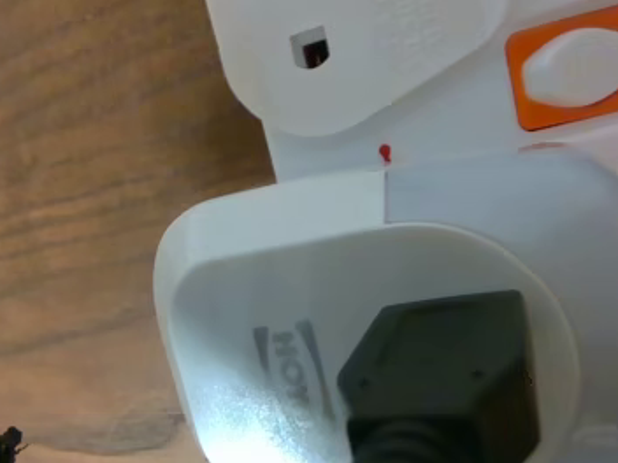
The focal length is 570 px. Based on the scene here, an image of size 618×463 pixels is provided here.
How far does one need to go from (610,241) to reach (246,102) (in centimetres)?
6.2

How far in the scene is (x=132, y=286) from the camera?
0.15m

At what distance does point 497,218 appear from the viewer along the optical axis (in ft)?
0.22

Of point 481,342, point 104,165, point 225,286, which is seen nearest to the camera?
point 481,342

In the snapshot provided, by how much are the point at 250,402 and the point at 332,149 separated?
1.79 inches

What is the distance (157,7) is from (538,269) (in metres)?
0.11

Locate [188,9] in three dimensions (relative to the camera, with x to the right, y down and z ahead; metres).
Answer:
(-0.028, -0.051, 0.130)

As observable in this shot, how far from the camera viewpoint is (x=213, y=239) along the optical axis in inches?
3.07

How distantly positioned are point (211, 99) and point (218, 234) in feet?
0.21

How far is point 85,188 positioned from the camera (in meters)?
0.15

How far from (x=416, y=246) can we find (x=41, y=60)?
12.1 cm

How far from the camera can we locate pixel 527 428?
46 mm

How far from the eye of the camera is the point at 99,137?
144 mm

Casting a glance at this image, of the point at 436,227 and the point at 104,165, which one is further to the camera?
the point at 104,165

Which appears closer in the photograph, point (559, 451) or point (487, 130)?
point (559, 451)

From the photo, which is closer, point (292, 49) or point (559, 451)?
point (559, 451)

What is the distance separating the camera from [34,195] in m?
0.15

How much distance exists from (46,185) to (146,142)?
1.35 inches

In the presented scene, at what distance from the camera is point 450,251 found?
6.6 cm

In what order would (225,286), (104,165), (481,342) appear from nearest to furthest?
1. (481,342)
2. (225,286)
3. (104,165)

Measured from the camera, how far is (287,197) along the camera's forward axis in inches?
3.02

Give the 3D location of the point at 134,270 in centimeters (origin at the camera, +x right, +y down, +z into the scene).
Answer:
(-4.7, 1.1, 15.0)

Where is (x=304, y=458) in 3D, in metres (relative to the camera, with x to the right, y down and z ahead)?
(-0.001, 0.032, 0.080)
